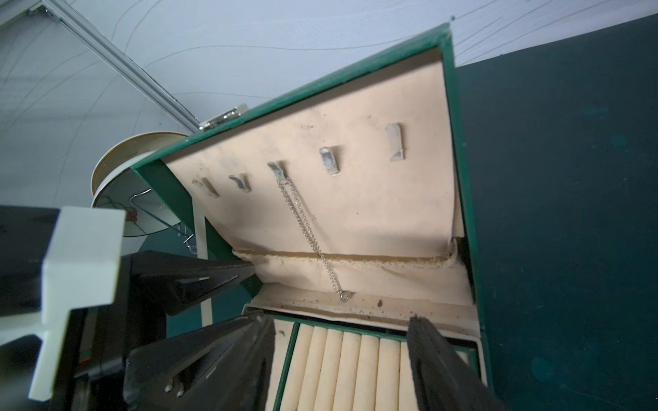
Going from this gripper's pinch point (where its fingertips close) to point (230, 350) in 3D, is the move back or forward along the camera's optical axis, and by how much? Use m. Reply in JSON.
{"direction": "back", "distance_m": 0.018}

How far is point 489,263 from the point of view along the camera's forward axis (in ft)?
0.755

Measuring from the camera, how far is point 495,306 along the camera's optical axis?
0.691 feet

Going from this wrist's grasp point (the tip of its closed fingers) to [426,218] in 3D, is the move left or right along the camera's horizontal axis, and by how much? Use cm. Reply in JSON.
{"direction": "right", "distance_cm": 5.4}

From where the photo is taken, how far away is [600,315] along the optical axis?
7.09 inches

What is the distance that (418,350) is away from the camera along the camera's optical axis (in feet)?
0.290

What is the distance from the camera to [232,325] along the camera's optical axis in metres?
0.172

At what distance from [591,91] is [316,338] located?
40.6cm

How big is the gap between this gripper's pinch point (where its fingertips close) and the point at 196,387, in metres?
0.051

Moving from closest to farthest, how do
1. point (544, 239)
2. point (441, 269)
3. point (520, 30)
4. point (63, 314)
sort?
1. point (63, 314)
2. point (441, 269)
3. point (544, 239)
4. point (520, 30)

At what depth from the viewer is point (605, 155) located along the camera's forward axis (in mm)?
235

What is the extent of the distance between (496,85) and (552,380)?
1.113 ft

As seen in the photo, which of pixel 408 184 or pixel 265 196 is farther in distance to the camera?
pixel 265 196

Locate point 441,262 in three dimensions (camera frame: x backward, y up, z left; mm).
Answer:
(-153, -38, -69)

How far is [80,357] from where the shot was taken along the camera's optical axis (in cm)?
12.7

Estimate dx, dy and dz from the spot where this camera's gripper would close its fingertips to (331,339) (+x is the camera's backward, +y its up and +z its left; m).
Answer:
(-0.103, -0.061, 0.005)

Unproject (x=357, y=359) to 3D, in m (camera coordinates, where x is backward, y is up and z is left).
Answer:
(-0.183, -0.118, -0.017)

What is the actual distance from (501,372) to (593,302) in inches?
3.54

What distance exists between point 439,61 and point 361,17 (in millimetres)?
374

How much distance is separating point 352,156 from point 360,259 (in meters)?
0.082

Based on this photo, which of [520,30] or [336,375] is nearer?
[336,375]

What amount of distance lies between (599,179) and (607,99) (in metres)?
0.108

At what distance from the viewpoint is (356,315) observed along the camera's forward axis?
200 mm

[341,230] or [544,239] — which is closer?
[341,230]

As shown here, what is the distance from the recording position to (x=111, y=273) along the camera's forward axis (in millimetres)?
111

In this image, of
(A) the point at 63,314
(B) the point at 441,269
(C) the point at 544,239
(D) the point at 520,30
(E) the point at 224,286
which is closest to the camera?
(A) the point at 63,314

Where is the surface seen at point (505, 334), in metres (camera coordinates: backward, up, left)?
(-0.198, -0.107, -0.144)
